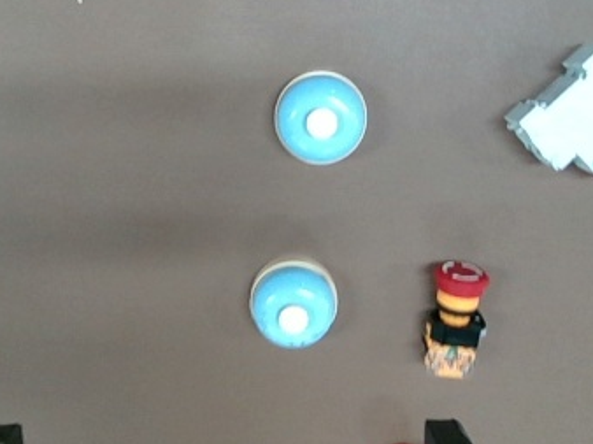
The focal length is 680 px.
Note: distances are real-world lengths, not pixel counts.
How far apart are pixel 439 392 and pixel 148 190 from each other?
0.266m

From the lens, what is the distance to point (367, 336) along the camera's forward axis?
516mm

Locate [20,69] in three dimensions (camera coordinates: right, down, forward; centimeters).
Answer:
(-19.5, -10.8, 46.5)

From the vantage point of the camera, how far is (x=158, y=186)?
487 millimetres

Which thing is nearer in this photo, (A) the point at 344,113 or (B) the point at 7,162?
(A) the point at 344,113

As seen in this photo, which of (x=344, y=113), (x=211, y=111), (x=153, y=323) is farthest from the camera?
(x=153, y=323)

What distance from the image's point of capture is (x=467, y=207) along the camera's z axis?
0.489 metres

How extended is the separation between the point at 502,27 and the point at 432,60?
51 mm

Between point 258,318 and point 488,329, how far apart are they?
17.2cm

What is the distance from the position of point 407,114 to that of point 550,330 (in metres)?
0.194

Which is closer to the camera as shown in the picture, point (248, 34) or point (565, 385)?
point (248, 34)

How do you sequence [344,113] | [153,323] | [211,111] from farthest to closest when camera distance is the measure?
[153,323], [211,111], [344,113]

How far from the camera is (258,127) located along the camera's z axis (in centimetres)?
47.5

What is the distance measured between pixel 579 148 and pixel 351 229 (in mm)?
161

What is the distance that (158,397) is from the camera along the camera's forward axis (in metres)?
0.531

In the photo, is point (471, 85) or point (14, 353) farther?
point (14, 353)

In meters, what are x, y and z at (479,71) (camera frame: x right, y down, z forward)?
(0.125, -0.103, 0.463)

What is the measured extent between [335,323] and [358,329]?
0.017 meters

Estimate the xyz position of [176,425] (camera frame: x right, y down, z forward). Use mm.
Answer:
(-95, 159, 537)

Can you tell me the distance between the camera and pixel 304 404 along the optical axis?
0.531m

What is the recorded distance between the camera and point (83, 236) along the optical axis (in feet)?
1.632

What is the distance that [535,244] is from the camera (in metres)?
0.495

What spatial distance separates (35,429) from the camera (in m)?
0.540
